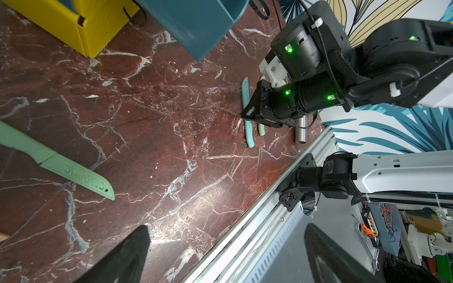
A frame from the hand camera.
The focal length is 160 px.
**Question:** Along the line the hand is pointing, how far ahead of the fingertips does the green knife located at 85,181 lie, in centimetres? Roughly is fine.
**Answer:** Roughly 10 centimetres ahead of the tips.

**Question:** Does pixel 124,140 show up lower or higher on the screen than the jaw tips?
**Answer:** In the shot, pixel 124,140 appears higher than the jaw tips.

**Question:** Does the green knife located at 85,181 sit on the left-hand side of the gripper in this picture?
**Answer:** yes

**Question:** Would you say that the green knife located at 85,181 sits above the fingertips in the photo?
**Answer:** Yes.

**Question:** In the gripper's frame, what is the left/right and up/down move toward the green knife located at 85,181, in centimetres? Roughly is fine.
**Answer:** You'd move 18 centimetres left and 5 centimetres down.

